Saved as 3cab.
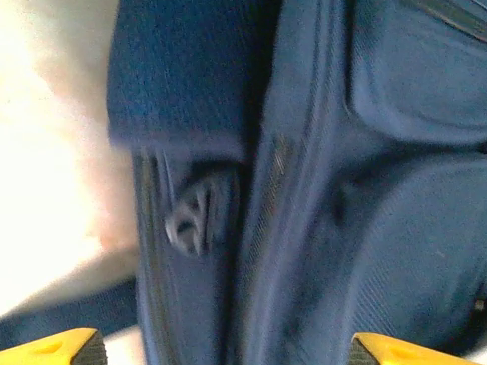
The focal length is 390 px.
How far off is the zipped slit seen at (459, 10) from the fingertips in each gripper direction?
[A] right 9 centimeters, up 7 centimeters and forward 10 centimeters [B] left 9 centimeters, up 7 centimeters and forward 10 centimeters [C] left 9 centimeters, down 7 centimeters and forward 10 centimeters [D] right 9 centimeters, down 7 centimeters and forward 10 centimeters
A
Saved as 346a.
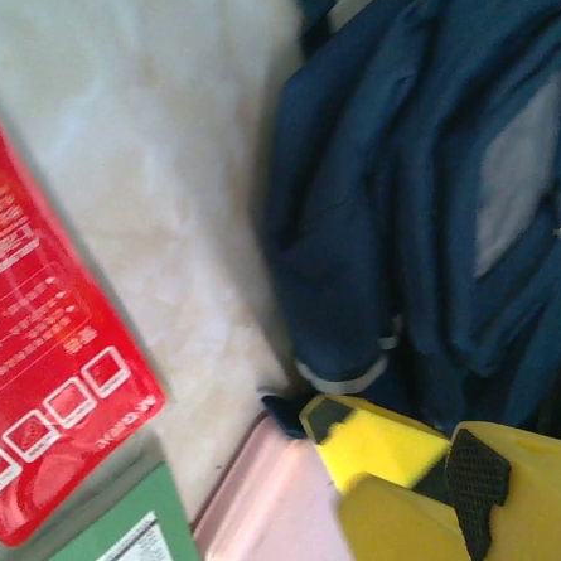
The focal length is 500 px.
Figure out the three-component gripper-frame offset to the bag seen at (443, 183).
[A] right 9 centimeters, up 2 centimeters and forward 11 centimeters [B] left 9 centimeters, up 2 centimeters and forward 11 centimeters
A
